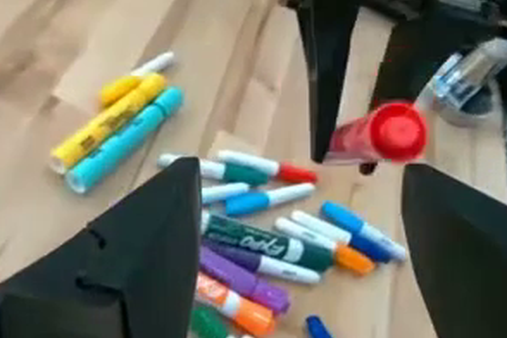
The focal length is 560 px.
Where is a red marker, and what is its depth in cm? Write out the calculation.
Location: (378, 137)
Edges: (374, 110), (376, 161)
Span in pixels = sqrt((376 - 374)^2 + (161 - 110)^2) = 51 px
Actual span: about 1.5 cm
Depth = focal length * actual span / span in pixels = 560 * 1.5 / 51 = 16.5 cm
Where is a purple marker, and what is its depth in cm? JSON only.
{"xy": [259, 290], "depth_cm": 38.4}
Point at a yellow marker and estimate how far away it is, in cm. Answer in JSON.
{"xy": [83, 142], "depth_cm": 39.4}
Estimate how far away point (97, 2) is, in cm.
50.8
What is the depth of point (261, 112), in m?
0.509
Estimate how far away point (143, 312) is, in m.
0.068
